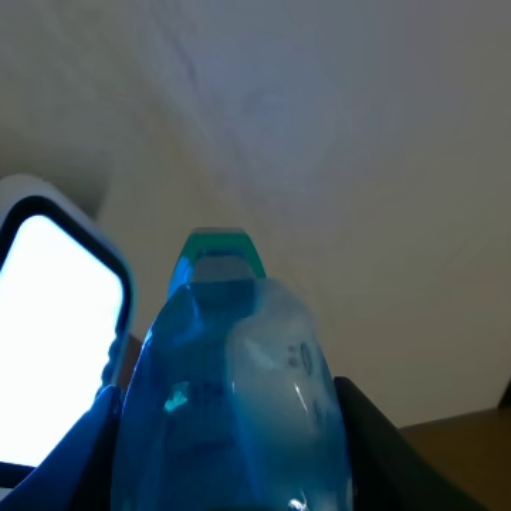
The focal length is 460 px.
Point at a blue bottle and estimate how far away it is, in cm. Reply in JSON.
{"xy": [232, 444], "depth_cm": 7.0}
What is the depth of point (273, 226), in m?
0.273
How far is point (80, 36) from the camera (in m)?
0.164
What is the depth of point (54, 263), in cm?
15.0
